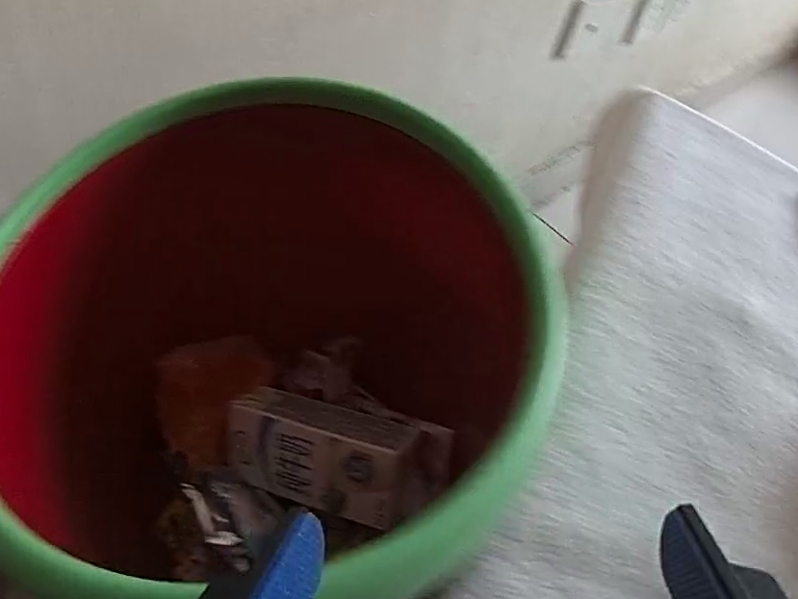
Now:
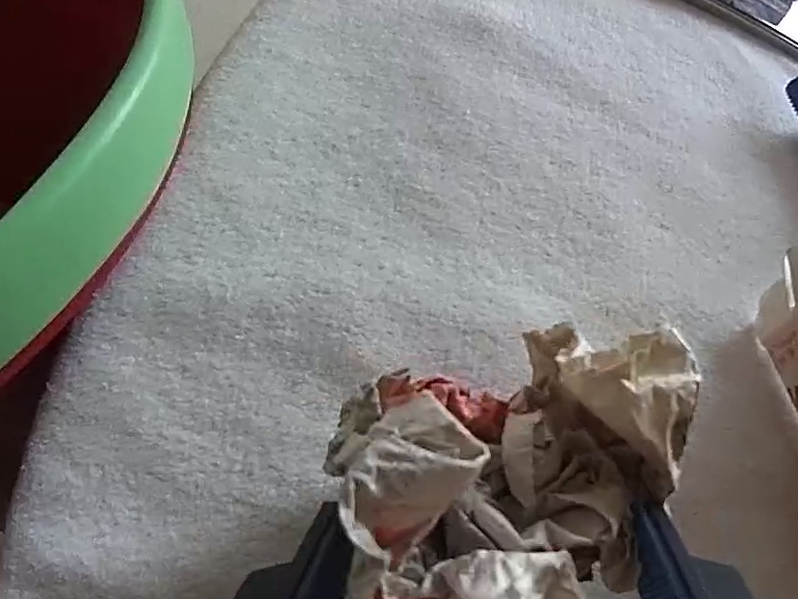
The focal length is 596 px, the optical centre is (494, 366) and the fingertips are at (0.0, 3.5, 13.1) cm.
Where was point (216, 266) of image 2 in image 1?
[583, 512]
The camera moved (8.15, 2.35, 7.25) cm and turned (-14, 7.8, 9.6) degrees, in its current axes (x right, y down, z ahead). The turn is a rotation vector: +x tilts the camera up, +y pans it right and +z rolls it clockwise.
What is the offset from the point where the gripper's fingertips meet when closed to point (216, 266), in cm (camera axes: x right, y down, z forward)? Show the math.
Same point in image 1: (583, 512)
Lens distortion: too large to triangulate
Depth ≈ 14.5 cm
Right of the camera ≈ -7.4 cm
Down from the camera ≈ -2.7 cm
Offset = (right, down, depth) - fingertips = (-7.4, -2.7, 14.5) - (0.0, 3.5, 13.1) = (-7.4, -6.2, 1.4) cm
Between the fingers? no
